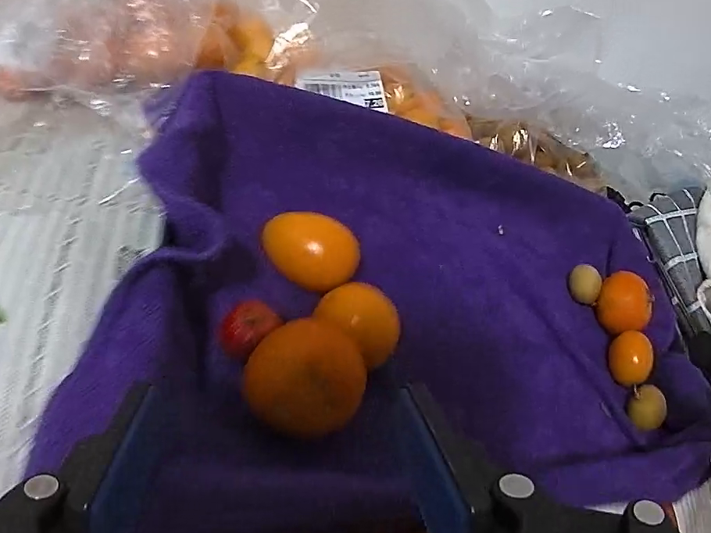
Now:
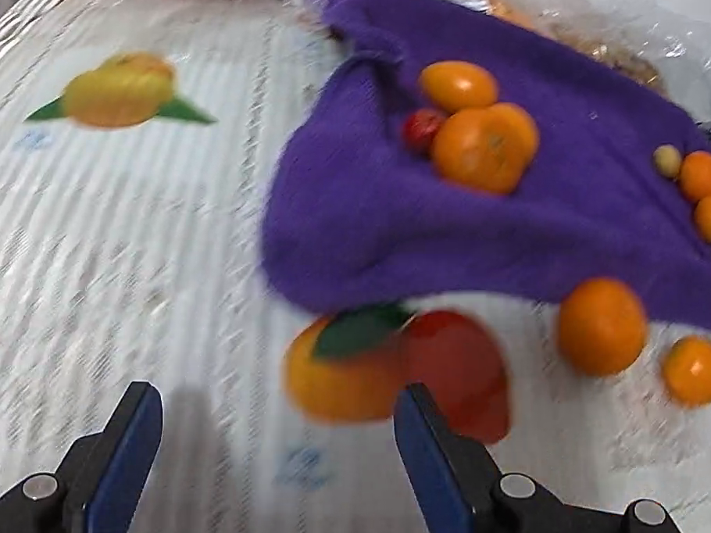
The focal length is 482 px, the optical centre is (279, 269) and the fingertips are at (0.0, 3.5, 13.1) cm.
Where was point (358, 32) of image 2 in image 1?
[169, 201]
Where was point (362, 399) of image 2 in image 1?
out of view
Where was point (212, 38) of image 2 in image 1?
[27, 175]
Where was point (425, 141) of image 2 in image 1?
[242, 354]
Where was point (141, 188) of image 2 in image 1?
out of view
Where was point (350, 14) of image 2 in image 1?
[172, 161]
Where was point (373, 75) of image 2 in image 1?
[171, 277]
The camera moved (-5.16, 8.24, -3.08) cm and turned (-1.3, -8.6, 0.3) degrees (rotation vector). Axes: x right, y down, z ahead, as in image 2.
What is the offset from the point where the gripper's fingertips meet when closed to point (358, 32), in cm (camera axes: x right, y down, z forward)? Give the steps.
Same point in image 1: (169, 201)
Lens distortion: too large to triangulate
Depth by eye: about 20.5 cm
Right of the camera: about 3.7 cm
Down from the camera: about -11.2 cm
Offset = (right, down, depth) - fingertips = (3.7, -11.2, 20.5) - (0.0, 3.5, 13.1) = (3.7, -14.7, 7.4) cm
Between the fingers? no
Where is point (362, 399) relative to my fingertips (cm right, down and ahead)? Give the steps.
Same point in image 1: out of view, so can't triangulate
Depth by eye: about 14.3 cm
Right of the camera: about 2.6 cm
Down from the camera: about 4.0 cm
Offset = (right, down, depth) - fingertips = (2.6, 4.0, 14.3) - (0.0, 3.5, 13.1) = (2.6, 0.5, 1.2) cm
Between the fingers? maybe
